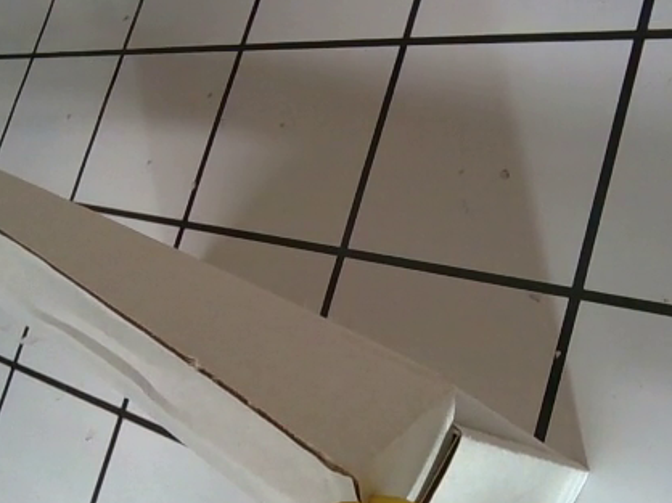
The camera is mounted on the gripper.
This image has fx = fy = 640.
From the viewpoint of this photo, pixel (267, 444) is 0.095 m away.
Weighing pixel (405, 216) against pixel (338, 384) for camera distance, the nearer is pixel (338, 384).
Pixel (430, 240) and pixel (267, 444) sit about 0.170 m from each other.
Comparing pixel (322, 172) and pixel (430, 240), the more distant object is pixel (322, 172).
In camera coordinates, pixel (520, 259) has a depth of 0.234 m.
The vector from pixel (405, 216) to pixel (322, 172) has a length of 0.051 m.
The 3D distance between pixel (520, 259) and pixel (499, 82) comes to 0.076 m.
